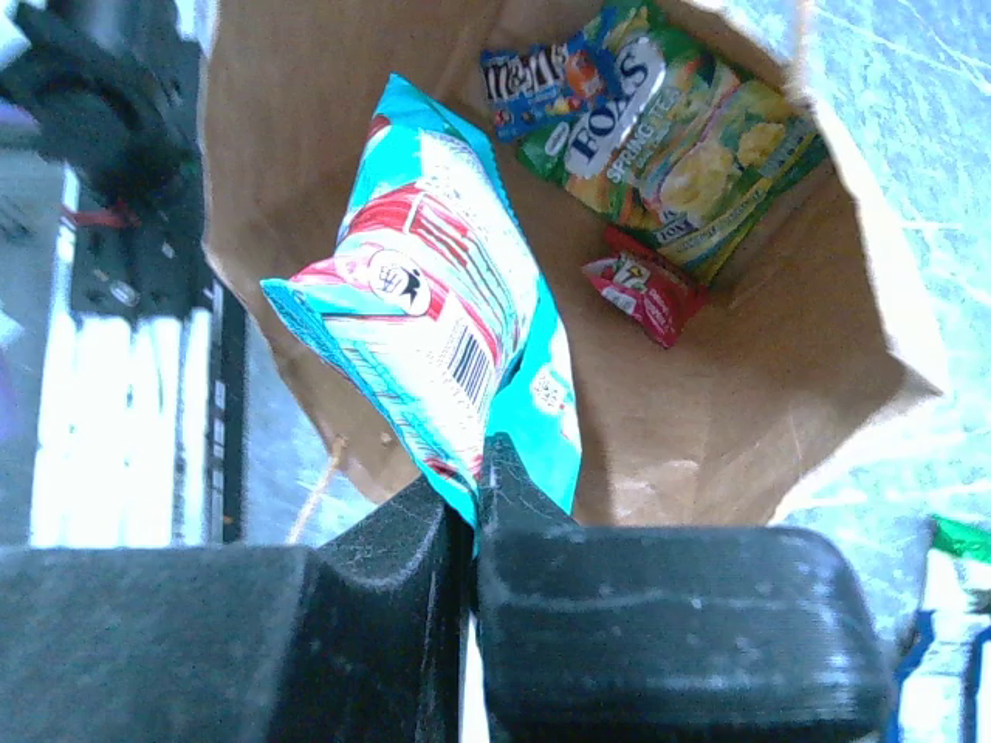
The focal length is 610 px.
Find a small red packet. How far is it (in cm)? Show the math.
Location: (651, 293)
Endpoints: (600, 259), (688, 321)
Span in the image = sqrt((688 - 600)**2 + (321 - 259)**2) = 108 px
Real span ~ 7.9 cm
Depth = focal length * real span / span in the image = 610 * 7.9 / 108 = 44.6 cm
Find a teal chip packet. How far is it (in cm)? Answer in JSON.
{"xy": [426, 310], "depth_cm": 12.0}
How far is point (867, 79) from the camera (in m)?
0.548
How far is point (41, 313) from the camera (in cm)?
36.3
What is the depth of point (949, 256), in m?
0.519
